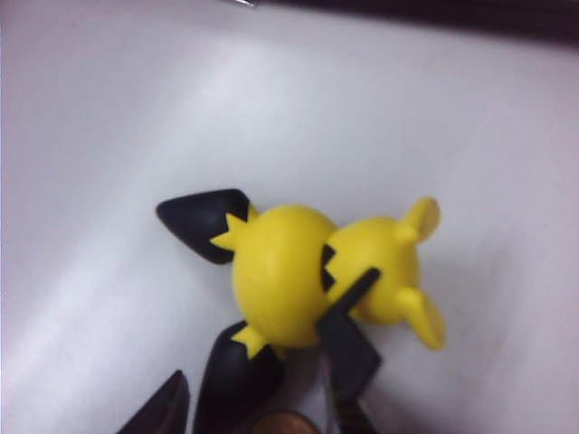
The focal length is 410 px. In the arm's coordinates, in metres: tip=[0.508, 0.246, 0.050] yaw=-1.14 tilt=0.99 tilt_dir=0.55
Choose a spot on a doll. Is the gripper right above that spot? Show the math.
Doll: at (312, 275)
Where the gripper would land: (256, 375)
Offset right in the image ≈ 0.015 m
Offset up in the image ≈ 0.018 m
Image right, in the arm's axes = (cos(yaw), sin(yaw)) = (cos(-1.14), sin(-1.14)) = (0.418, -0.909)
Image up, in the arm's axes = (-sin(yaw), cos(yaw)) = (0.909, 0.418)
Move = offset right · image right + offset up · image up = 0.015 · (0.418, -0.909) + 0.018 · (0.909, 0.418) = (0.023, -0.006) m
Target = tip + move = (0.508, 0.246) + (0.023, -0.006) = (0.531, 0.240) m
Distance to move = √(0.023² + (-0.006)²) = 0.024 m
Lined up (within 0.02 m)? 0.024 ≥ 0.02, so no
